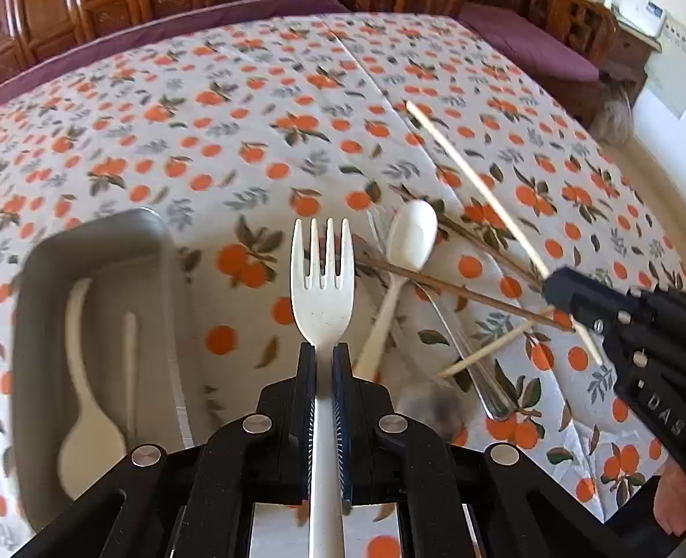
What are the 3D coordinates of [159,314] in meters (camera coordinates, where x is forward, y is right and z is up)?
(0.228, -0.128, -0.026)

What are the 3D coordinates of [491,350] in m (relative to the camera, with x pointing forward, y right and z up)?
(0.226, 0.101, -0.049)

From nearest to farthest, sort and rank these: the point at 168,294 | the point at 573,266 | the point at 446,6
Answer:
1. the point at 168,294
2. the point at 573,266
3. the point at 446,6

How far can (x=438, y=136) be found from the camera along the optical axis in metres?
0.347

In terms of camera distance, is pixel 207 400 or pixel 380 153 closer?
pixel 207 400

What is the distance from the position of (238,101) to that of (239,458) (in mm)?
396

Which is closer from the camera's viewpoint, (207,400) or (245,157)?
(207,400)

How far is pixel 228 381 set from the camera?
0.696ft

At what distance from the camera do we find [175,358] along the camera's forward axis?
163 millimetres

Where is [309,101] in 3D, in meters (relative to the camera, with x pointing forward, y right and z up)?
(0.368, -0.036, 0.199)

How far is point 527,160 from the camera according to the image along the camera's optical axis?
345 millimetres

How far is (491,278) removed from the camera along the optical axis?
0.263 m

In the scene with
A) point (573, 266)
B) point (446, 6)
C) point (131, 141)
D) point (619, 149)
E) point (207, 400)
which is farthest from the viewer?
point (619, 149)

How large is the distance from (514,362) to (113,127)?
476 mm

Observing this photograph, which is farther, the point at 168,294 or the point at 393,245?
the point at 393,245

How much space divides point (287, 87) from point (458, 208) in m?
0.250

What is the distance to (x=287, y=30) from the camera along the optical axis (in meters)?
0.487

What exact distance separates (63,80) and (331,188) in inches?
22.58

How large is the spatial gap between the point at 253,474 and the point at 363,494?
24 millimetres

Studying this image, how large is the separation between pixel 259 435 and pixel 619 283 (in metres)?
0.348

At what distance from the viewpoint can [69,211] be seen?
10.68 inches

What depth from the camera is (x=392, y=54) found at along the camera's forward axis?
452mm

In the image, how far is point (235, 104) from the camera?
360 mm
